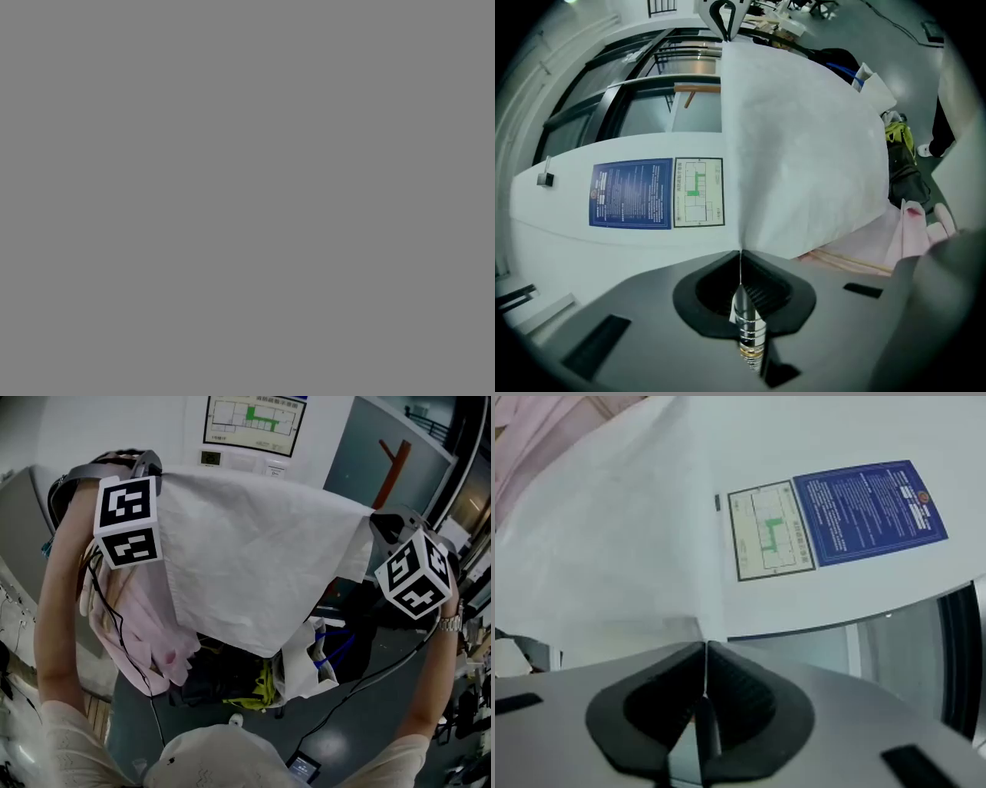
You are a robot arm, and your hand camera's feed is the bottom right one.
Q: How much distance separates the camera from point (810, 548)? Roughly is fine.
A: Around 20 inches
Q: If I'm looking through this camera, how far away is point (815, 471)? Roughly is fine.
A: Around 20 inches
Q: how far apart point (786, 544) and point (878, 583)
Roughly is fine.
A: Around 11 inches
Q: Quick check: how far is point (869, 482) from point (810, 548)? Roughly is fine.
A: Around 12 inches
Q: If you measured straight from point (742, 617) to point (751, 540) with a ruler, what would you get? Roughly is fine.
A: Around 9 inches
